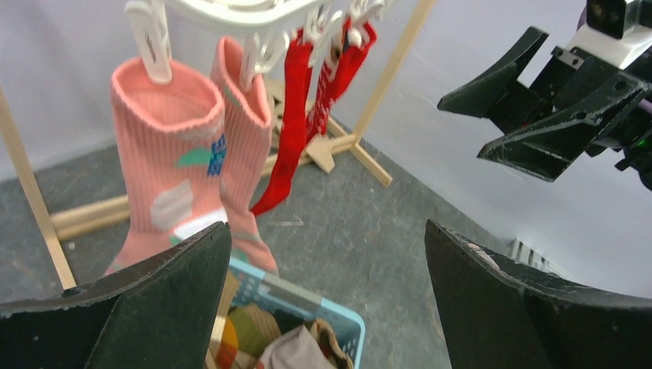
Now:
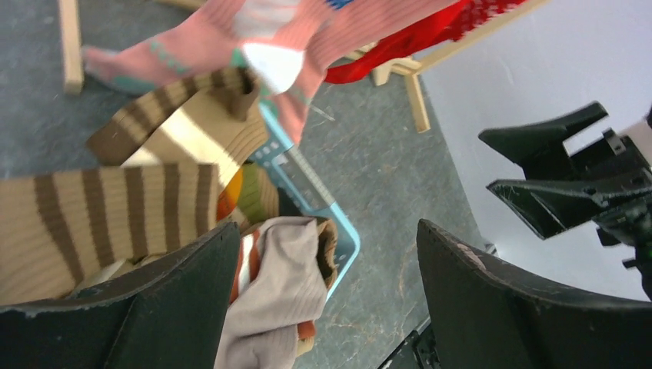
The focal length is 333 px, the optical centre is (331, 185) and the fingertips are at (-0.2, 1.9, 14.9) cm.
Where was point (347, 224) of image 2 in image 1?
[344, 310]
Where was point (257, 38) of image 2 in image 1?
[180, 221]
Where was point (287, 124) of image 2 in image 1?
[255, 258]
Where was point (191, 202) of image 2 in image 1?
out of view
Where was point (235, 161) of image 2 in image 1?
[219, 315]
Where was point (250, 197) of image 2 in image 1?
[248, 335]
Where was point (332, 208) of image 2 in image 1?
[323, 305]
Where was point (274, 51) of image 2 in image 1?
[200, 221]
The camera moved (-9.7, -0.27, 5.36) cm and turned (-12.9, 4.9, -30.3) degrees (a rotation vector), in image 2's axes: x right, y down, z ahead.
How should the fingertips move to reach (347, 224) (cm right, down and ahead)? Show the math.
In image 1: (344, 310)
Lens distortion: small
With the camera's turn undone = (344, 310) rotated by (12.9, -4.9, 30.3) degrees = (274, 217)
Shift in x = 274 − 347 = -73 px
Pixels from centre = 274 − 331 = -57 px
Depth = (focal length × move right − pixels from centre × move ahead) ÷ shift = (333 × (-9.7) − (-57) × 5.36) ÷ (-73) = (-3230.1 − (-305.52)) ÷ (-73) = -2924.58 ÷ (-73) = 40.1 cm
Right of the camera = (x − centre x) × depth ÷ focal length = (347 − 331) × 40.1 ÷ 333 = 1.9 cm
Down from the camera = (y − centre y) × depth ÷ focal length = (224 − 185) × 40.1 ÷ 333 = 4.7 cm
Offset = (right, down, depth) − fingertips = (1.9, 4.7, 40.1) − (-0.2, 1.9, 14.9) = (2.1, 2.8, 25.2) cm
Would the fingertips close on that exact spot? no
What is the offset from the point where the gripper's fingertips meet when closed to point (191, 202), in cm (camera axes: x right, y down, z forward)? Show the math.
In image 1: out of view, so can't triangulate
Depth ≈ 25.7 cm
Right of the camera = (x − centre x) × depth ÷ focal length = (191 − 331) × 25.7 ÷ 333 = -10.8 cm
Down from the camera = (y − centre y) × depth ÷ focal length = (202 − 185) × 25.7 ÷ 333 = 1.3 cm
Offset = (right, down, depth) − fingertips = (-10.8, 1.3, 25.7) − (-0.2, 1.9, 14.9) = (-10.6, -0.6, 10.8) cm
Would the fingertips close on that exact spot? no
